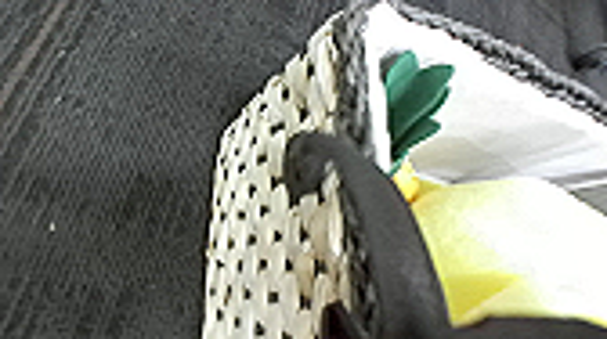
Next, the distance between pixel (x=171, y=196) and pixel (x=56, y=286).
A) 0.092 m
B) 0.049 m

A

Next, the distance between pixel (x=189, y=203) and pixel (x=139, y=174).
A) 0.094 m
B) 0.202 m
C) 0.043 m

C

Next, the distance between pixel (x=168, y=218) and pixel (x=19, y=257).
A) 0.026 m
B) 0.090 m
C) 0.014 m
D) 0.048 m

B

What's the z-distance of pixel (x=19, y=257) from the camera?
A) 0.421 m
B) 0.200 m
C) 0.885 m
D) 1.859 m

B

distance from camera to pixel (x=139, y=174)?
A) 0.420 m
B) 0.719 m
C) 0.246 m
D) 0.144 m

C

